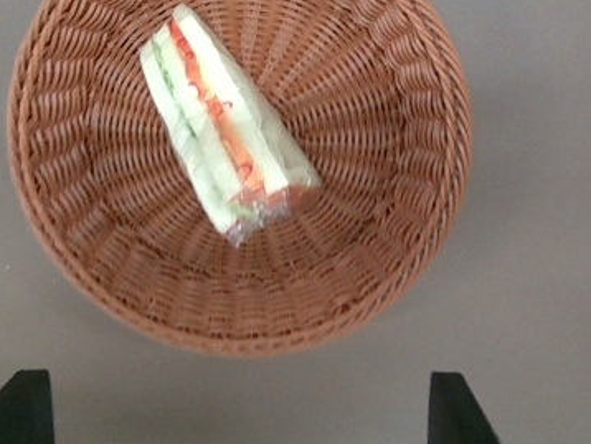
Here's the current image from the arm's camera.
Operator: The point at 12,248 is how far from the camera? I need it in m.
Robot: Around 0.482 metres.
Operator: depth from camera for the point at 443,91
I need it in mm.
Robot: 386 millimetres from the camera.
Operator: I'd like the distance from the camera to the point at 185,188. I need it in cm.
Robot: About 45.2 centimetres from the camera.
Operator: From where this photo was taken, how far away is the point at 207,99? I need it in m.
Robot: 0.360 metres or so.
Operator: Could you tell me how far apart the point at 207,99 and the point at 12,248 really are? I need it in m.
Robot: Around 0.221 metres.
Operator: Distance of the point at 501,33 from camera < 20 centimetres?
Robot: no
